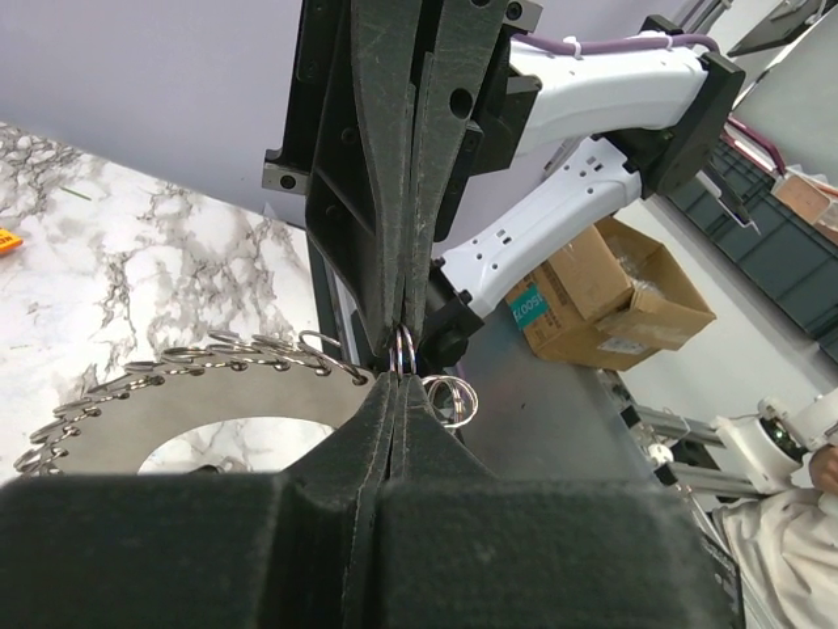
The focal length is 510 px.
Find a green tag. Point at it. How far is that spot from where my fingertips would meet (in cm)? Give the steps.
Where the fingertips would meet: at (400, 385), depth ≈ 14.9 cm
Green tag: at (530, 304), depth ≈ 83.6 cm
Ahead = object depth − fingertip depth = 83.6 − 14.9 = 68.7 cm
Right of the fingertips ≈ 18.3 cm
Down from the fingertips ≈ -4.5 cm
Total distance = √(ahead² + right² + down²) = √(68.7² + 18.3² + (-4.5)²) = 71.2 cm
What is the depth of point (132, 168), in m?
0.638
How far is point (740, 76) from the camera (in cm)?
38.3
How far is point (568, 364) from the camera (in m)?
0.880
